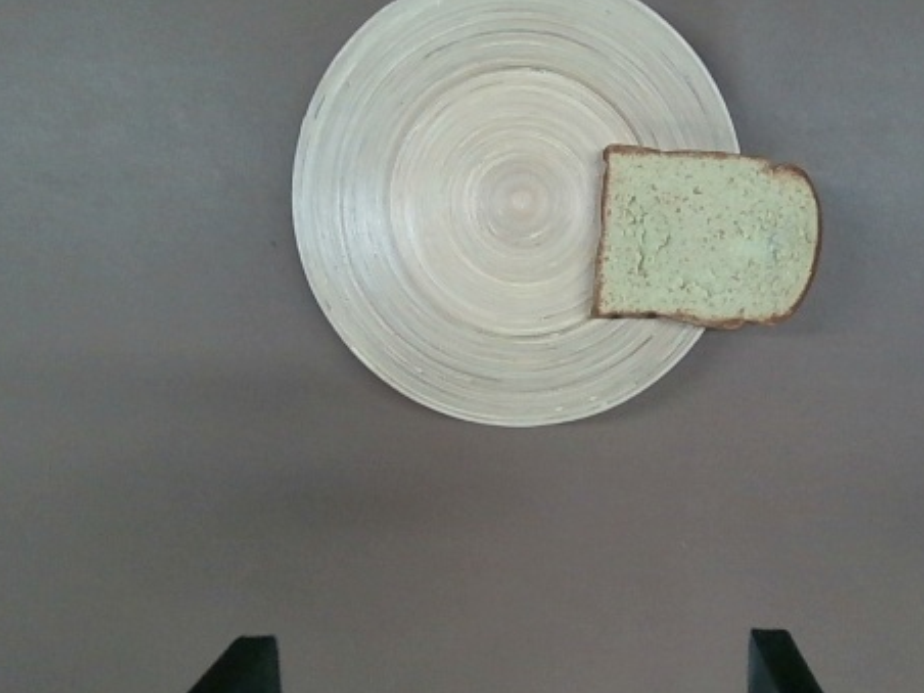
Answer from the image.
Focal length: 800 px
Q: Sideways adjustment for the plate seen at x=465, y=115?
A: 6.1 cm left
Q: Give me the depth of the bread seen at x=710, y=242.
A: 50.6 cm
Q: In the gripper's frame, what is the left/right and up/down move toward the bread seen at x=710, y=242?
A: 10.0 cm right and 9.9 cm up
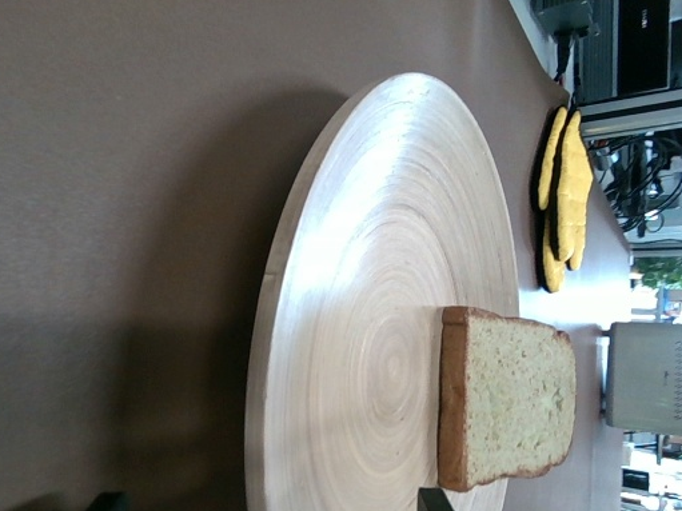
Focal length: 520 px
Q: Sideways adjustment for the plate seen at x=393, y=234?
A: 5.5 cm right
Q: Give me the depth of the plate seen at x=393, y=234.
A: 27.3 cm
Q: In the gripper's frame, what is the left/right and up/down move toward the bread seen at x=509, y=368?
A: 14.7 cm right and 0.4 cm up
